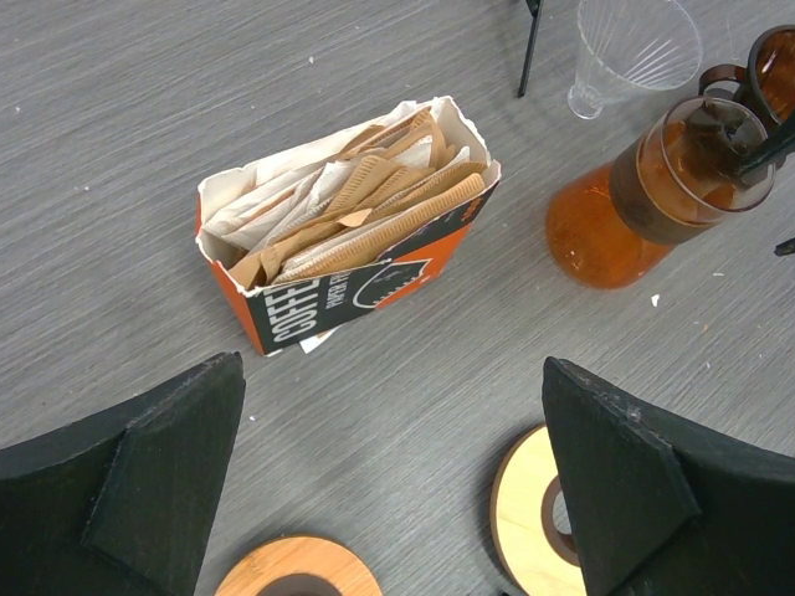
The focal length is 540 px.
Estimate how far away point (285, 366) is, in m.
0.348
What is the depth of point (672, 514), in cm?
7.9
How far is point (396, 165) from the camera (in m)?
0.241
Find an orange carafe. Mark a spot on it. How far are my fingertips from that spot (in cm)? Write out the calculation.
Where the fingertips would meet: pixel (390, 365), depth ≈ 14.9 cm
Orange carafe: pixel (657, 195), depth ≈ 30.4 cm
Forward = object depth − fingertip depth = 30.4 − 14.9 = 15.5 cm
Right of the fingertips ≈ 14.9 cm
Down from the fingertips ≈ -7.8 cm
Distance = √(forward² + right² + down²) = √(15.5² + 14.9² + (-7.8)²) = 22.9 cm
